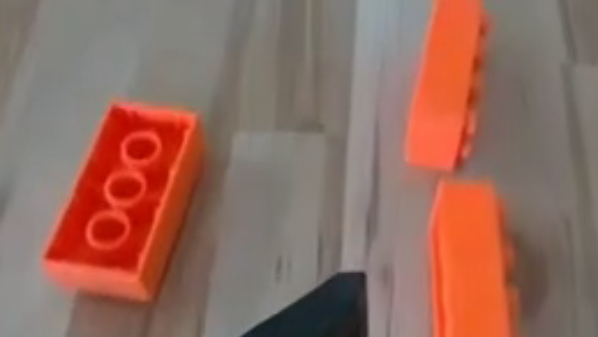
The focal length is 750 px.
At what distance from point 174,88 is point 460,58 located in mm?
116

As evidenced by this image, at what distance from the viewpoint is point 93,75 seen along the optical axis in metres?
0.323

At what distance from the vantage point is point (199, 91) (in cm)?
31.5

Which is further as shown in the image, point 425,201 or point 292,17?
point 292,17

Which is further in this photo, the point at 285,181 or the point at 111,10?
the point at 111,10

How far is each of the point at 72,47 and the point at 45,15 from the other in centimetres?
2.3

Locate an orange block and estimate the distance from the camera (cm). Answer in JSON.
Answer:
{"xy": [469, 296], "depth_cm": 22.6}

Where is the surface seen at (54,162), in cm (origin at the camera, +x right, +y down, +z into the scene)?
(-8.8, -0.2, 30.1)

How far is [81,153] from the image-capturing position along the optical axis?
302 millimetres

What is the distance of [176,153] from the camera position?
0.908 feet

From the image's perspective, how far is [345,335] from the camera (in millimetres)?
84

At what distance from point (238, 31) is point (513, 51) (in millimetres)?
118

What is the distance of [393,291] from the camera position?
0.261 metres

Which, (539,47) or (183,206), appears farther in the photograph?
(539,47)

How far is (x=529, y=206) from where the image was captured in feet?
0.902

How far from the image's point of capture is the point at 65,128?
12.18 inches

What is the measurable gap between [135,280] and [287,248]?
0.175 ft

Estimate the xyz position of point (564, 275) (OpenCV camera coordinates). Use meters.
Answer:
(0.096, 0.039, 0.259)
